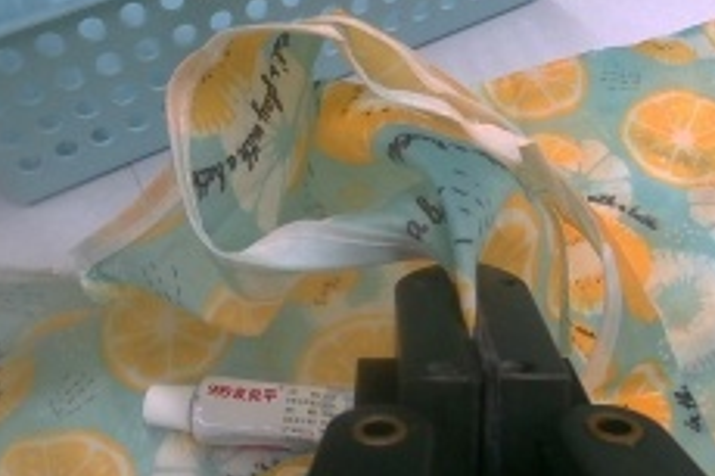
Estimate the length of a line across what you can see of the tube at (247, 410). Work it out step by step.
Real size ≈ 2.0 cm
Edge pixels: (244, 447), (250, 382)
Apparent size = sqrt((250 - 244)^2 + (447 - 382)^2) = 65 px
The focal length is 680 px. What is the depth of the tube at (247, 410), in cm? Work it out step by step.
Depth = focal length * real size / apparent size = 680 * 2.0 / 65 = 20.9 cm
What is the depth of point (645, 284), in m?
0.244
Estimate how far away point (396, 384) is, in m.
0.087
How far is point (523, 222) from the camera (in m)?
0.125
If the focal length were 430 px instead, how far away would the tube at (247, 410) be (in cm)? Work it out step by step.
Depth = focal length * real size / apparent size = 430 * 2.0 / 65 = 13.2 cm
